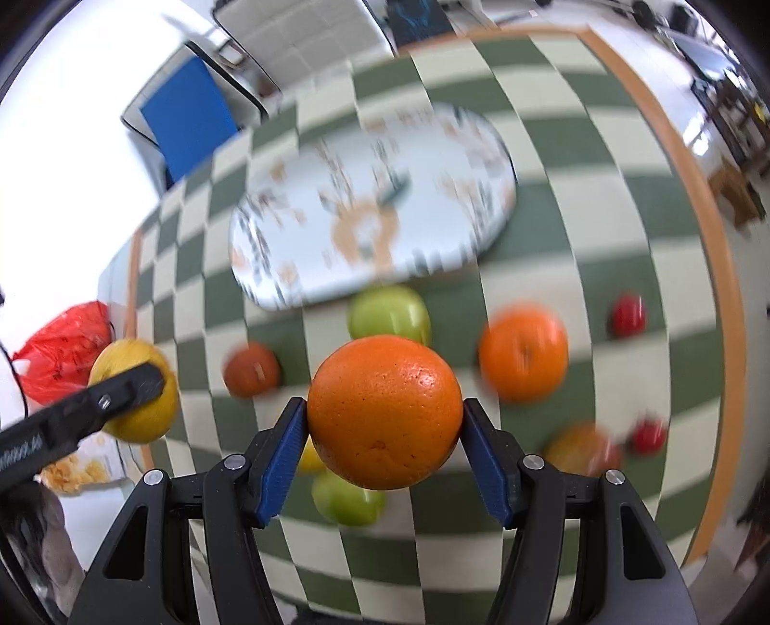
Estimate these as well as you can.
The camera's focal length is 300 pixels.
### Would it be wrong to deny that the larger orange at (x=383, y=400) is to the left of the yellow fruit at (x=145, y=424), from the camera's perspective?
no

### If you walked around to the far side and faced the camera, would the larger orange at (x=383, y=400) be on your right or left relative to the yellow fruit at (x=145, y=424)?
left

